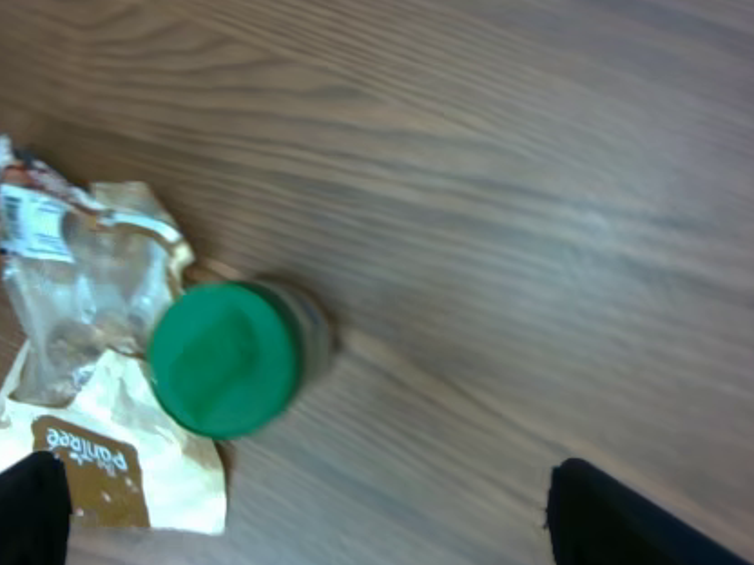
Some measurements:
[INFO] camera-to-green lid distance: 24.3 cm.
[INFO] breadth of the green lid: 6.4 cm.
